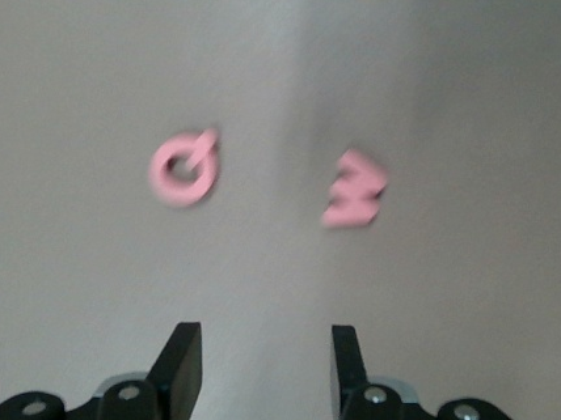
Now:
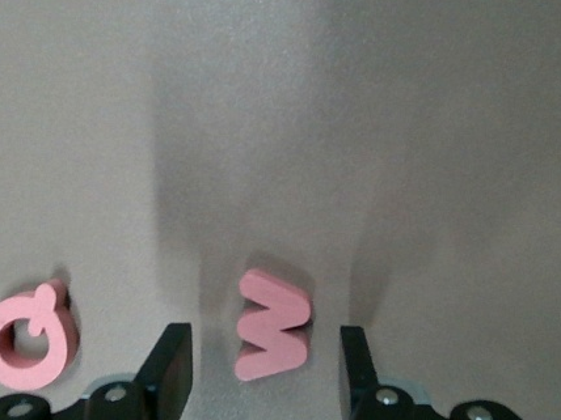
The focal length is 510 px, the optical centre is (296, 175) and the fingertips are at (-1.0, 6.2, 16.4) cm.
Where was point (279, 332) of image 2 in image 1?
[360, 196]
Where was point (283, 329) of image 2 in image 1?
[363, 194]
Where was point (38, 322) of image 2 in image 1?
[193, 160]
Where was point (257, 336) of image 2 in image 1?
[343, 196]
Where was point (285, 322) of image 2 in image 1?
[365, 189]
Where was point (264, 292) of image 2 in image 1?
[355, 166]
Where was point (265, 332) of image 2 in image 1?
[350, 195]
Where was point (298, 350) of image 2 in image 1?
[371, 209]
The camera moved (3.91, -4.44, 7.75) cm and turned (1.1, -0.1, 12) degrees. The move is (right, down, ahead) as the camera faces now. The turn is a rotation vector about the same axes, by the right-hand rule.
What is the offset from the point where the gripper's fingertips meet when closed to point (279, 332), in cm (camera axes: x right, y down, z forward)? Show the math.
Match in image 1: (360, 196)
Lens distortion: small
Without the rotation = (360, 196) rotated by (-1.1, 0.1, -12) degrees = (365, 192)
Disparity in y = 192 - 332 = -140 px
Pixels from centre = 192 - 175 = 17 px
Depth = (focal length · move down - pixels from centre · move ahead) / disparity = (510 · (-4.44) - 17 · 7.75) / (-140) = (-2264.4 - 131.75) / (-140) = -2396.15 / (-140) = 17.1 cm
Right of the camera = (x - centre x) · depth / focal length = (279 - 296) · 17.1 / 510 = -0.6 cm
Down from the camera = (y - centre y) · depth / focal length = (332 - 175) · 17.1 / 510 = 5.3 cm
From the fingertips = (right, down, depth) - fingertips = (-0.6, 5.3, 17.1) - (-1.0, 6.2, 16.4) = (0.4, -0.9, 0.7) cm
Would closing now pinch that exact spot? maybe
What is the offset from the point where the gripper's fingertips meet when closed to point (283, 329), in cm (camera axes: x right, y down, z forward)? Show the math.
Match in image 1: (363, 194)
Lens distortion: small
Without the rotation = (363, 194) rotated by (-1.1, 0.1, -12) degrees = (367, 189)
Disparity in y = 189 - 329 = -140 px
Pixels from centre = 189 - 175 = 14 px
Depth = (focal length · move down - pixels from centre · move ahead) / disparity = (510 · (-4.44) - 14 · 7.75) / (-140) = (-2264.4 - 108.5) / (-140) = -2372.9 / (-140) = 16.9 cm
Right of the camera = (x - centre x) · depth / focal length = (283 - 296) · 16.9 / 510 = -0.4 cm
Down from the camera = (y - centre y) · depth / focal length = (329 - 175) · 16.9 / 510 = 5.1 cm
From the fingertips = (right, down, depth) - fingertips = (-0.4, 5.1, 16.9) - (-1.0, 6.2, 16.4) = (0.6, -1.1, 0.5) cm
Would closing now pinch that exact spot? maybe
